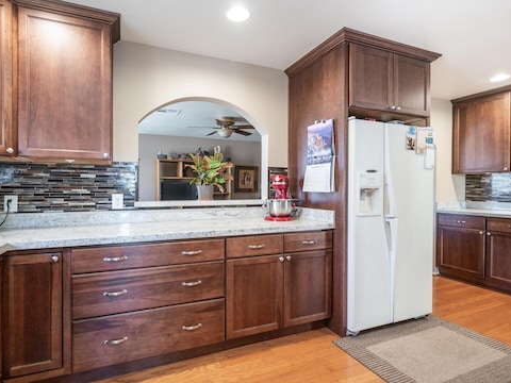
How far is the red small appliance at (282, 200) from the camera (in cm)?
262.3
